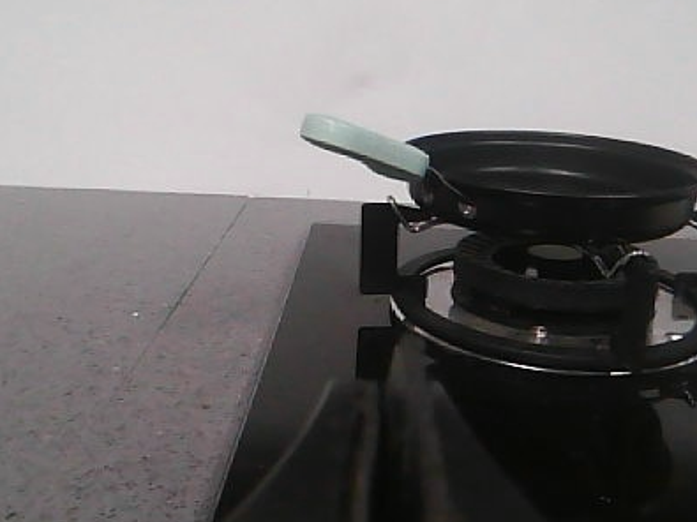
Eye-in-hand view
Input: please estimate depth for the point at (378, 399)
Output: 12.0 cm
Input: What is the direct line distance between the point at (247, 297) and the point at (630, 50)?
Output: 39.3 cm
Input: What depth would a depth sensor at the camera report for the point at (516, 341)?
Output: 40.6 cm
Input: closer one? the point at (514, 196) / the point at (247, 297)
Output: the point at (514, 196)
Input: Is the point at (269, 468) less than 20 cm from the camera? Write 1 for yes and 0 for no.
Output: 0
